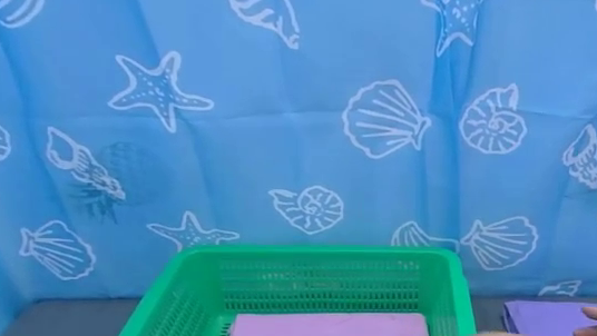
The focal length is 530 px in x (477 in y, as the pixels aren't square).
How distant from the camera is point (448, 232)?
2.067 ft

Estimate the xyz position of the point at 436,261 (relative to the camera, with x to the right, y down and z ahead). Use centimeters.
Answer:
(17.0, 12.8, 63.7)

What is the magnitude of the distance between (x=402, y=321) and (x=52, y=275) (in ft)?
1.569

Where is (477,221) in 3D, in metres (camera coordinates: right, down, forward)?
(0.221, 0.072, 0.631)

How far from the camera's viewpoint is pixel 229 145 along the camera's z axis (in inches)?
24.78

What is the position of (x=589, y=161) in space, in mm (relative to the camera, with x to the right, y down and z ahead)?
(327, -13, 553)

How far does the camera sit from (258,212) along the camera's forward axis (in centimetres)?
67.4

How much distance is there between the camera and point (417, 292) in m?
0.655

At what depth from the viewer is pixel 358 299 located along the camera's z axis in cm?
69.2

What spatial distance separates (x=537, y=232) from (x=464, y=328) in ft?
0.626

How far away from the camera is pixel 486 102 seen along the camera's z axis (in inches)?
22.18

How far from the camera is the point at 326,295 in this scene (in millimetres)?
706

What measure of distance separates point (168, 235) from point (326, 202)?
20.6 cm

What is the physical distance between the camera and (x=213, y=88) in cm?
59.3

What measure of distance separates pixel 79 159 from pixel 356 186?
0.310 meters

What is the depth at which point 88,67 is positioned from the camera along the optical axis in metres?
0.615
